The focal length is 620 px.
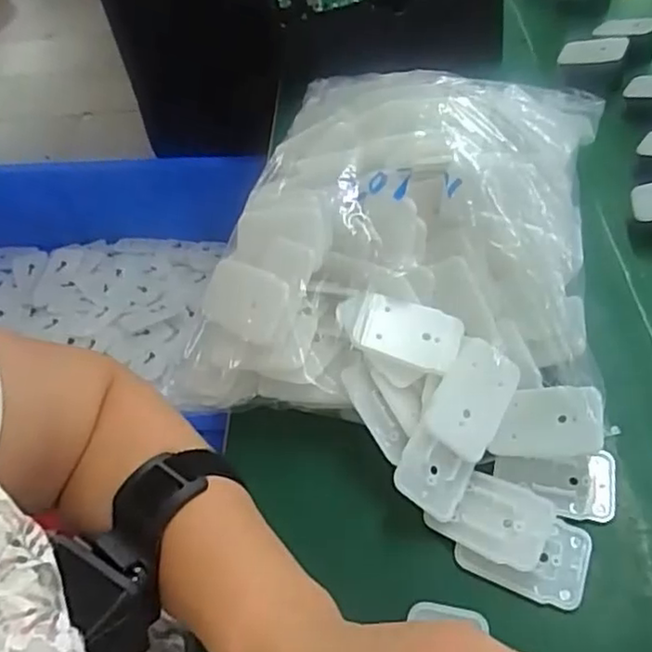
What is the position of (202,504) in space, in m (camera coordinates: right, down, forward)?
(-0.055, 0.080, 0.305)

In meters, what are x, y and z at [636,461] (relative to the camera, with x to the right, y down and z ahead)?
(0.188, 0.081, 0.368)

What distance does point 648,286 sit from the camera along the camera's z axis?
453mm

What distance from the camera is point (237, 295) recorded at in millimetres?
422

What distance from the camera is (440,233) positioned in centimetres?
42.9

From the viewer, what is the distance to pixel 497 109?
429mm

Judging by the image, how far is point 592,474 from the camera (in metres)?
0.366

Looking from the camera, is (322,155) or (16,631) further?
(322,155)

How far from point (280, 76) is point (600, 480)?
1.825 ft

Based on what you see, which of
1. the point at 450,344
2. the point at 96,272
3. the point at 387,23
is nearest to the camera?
the point at 450,344

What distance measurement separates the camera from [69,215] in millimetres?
877

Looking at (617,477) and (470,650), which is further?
(617,477)

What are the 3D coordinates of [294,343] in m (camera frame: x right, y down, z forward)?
(-0.018, 0.009, 0.399)

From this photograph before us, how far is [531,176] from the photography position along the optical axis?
407 millimetres

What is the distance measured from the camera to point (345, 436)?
0.413 metres

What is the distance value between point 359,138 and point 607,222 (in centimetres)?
22.6

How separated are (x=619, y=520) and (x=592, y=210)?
0.268 meters

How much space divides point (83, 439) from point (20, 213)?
0.644m

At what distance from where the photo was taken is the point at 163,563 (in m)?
0.296

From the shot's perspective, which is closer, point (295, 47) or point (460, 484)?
point (460, 484)

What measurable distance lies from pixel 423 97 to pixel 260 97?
1.173 feet

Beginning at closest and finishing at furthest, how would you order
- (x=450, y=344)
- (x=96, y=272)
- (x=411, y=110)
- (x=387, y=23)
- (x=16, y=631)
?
(x=16, y=631)
(x=450, y=344)
(x=411, y=110)
(x=387, y=23)
(x=96, y=272)

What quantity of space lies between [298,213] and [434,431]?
16.7 cm
